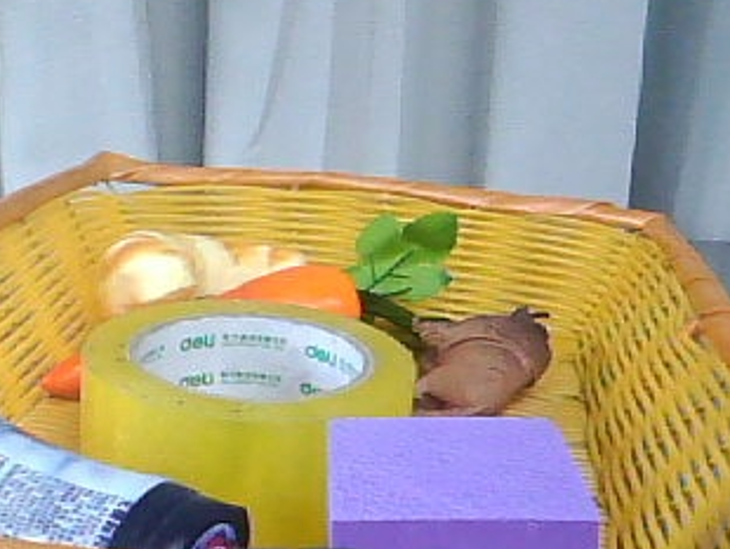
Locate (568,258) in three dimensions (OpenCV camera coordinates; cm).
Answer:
(9.7, -0.7, 56.6)

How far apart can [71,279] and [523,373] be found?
0.651 ft

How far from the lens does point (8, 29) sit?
2.361 ft

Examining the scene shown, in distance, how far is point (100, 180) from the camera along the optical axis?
1.853 feet

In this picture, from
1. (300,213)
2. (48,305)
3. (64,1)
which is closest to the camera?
(48,305)

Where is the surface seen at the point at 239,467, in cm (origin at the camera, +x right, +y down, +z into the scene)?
(-3.6, 5.5, 32.8)

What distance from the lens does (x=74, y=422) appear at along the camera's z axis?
42.7cm

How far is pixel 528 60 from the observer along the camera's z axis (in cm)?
73.5

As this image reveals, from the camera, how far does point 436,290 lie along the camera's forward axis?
52.8 cm

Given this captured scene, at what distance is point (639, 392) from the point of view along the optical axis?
0.44 meters

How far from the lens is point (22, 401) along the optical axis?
1.408ft

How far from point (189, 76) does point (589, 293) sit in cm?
32.7

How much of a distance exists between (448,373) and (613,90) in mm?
347

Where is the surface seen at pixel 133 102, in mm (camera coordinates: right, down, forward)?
(-146, -108, 733)

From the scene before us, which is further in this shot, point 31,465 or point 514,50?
point 514,50

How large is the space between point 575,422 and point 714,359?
79 mm

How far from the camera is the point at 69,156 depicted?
744 mm

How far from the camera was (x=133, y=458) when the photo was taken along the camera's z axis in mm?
335

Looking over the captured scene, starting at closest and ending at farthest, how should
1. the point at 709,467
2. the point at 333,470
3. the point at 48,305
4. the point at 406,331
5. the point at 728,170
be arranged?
the point at 333,470 < the point at 709,467 < the point at 48,305 < the point at 406,331 < the point at 728,170

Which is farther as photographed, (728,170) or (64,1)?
(728,170)

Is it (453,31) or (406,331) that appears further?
(453,31)

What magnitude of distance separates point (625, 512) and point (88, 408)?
0.17 meters

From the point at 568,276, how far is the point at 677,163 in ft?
0.84
